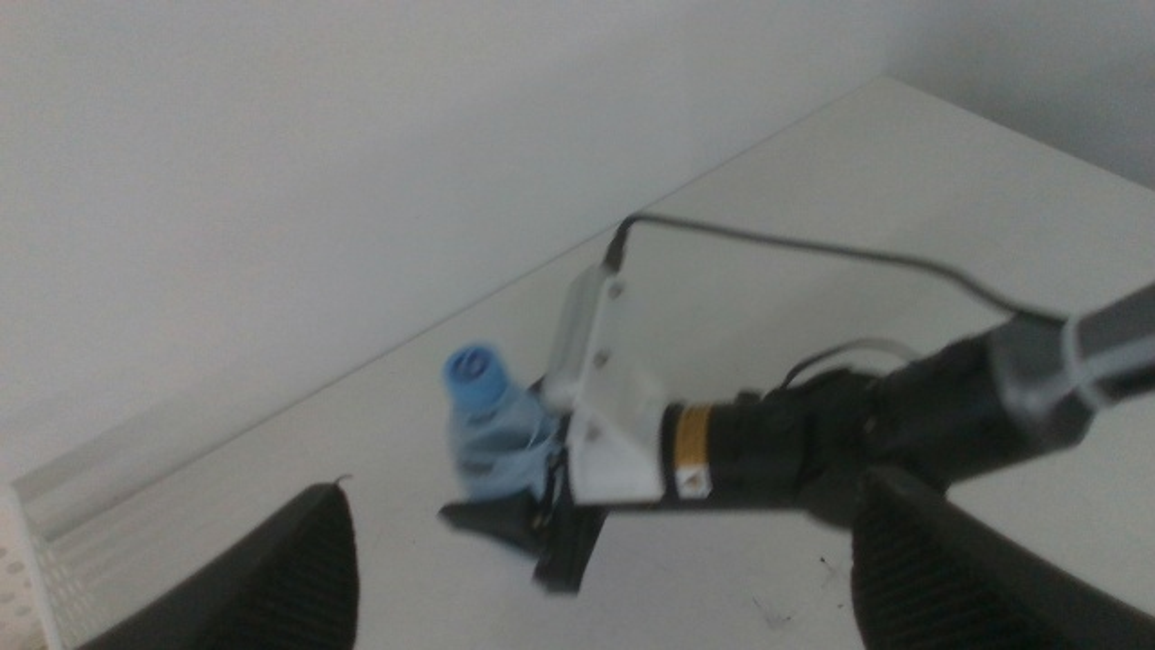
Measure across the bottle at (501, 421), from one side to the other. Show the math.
Physical span ≈ 5.8 cm
Edges: (447, 427), (551, 417)
Apparent span = √((551 − 447)² + (427 − 417)²) = 104 px
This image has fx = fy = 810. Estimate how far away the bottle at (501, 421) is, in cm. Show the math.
Distance = focal length × physical span ÷ apparent span = 810 × 5.8 ÷ 104 = 45.2 cm
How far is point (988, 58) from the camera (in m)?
0.943
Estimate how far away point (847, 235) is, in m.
0.715
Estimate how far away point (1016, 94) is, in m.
0.935
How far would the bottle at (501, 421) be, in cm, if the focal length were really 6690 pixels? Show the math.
Distance = focal length × physical span ÷ apparent span = 6690 × 5.8 ÷ 104 = 373.1 cm
